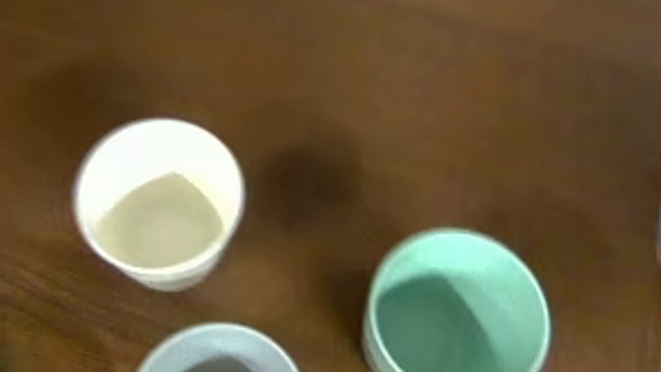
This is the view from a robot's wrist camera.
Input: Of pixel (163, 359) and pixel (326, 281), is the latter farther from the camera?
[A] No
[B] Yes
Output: [B]
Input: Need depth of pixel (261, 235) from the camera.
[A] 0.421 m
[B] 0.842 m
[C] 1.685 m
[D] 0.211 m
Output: [A]
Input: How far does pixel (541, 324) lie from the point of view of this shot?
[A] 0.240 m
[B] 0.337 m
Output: [B]
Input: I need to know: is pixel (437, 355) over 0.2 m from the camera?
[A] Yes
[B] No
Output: [A]
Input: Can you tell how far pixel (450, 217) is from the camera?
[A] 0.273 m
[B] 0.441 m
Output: [B]
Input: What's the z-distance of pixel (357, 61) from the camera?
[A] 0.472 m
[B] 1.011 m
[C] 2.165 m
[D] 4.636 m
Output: [A]
